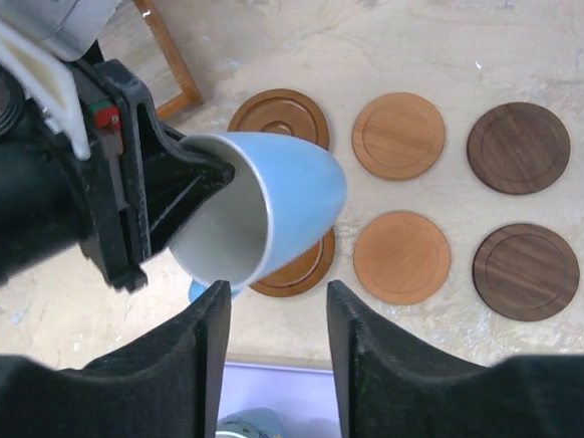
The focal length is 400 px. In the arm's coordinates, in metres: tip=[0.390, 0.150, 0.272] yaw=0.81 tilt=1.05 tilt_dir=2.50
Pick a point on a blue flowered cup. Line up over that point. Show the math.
Blue flowered cup: pixel (258, 427)
Where the gripper would land: (331, 299)
Gap right in the picture ≈ -0.055 m
Gap up in the picture ≈ -0.103 m
Picture right, in the arm's axes = (cos(yaw), sin(yaw)) = (cos(0.81), sin(0.81)) = (0.689, 0.724)
Picture up, in the arm's axes = (-sin(yaw), cos(yaw)) = (-0.724, 0.689)
Move = gap right × picture right + gap up × picture up = -0.055 × (0.689, 0.724) + (-0.103) × (-0.724, 0.689) = (0.037, -0.111) m
New position = tip + move = (0.390, 0.150) + (0.037, -0.111) = (0.427, 0.039) m
Distance to move = √(0.037² + (-0.111)²) = 0.117 m
Lined up before moving (within 0.02 m)? 0.117 ≥ 0.02, so no
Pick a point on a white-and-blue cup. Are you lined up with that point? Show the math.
White-and-blue cup: pixel (282, 201)
Where the gripper would land: (331, 299)
Gap right in the picture ≈ -0.005 m
Gap up in the picture ≈ 0.043 m
Picture right, in the arm's axes = (cos(yaw), sin(yaw)) = (cos(0.81), sin(0.81)) = (0.689, 0.724)
Picture up, in the arm's axes = (-sin(yaw), cos(yaw)) = (-0.724, 0.689)
Move = gap right × picture right + gap up × picture up = -0.005 × (0.689, 0.724) + 0.043 × (-0.724, 0.689) = (-0.035, 0.026) m
New position = tip + move = (0.390, 0.150) + (-0.035, 0.026) = (0.355, 0.176) m
Distance to move = √((-0.035)² + 0.026²) = 0.044 m
Lined up (within 0.02 m)? 0.044 ≥ 0.02, so no
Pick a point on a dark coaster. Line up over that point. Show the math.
Dark coaster: pixel (526, 266)
Where the gripper would land: (331, 299)
Gap right in the picture ≈ 0.180 m
Gap up in the picture ≈ 0.028 m
Picture right, in the arm's axes = (cos(yaw), sin(yaw)) = (cos(0.81), sin(0.81)) = (0.689, 0.724)
Picture up, in the arm's axes = (-sin(yaw), cos(yaw)) = (-0.724, 0.689)
Move = gap right × picture right + gap up × picture up = 0.180 × (0.689, 0.724) + 0.028 × (-0.724, 0.689) = (0.104, 0.150) m
New position = tip + move = (0.390, 0.150) + (0.104, 0.150) = (0.494, 0.300) m
Distance to move = √(0.104² + 0.150²) = 0.183 m
Lined up before moving (within 0.02 m)? 0.183 ≥ 0.02, so no
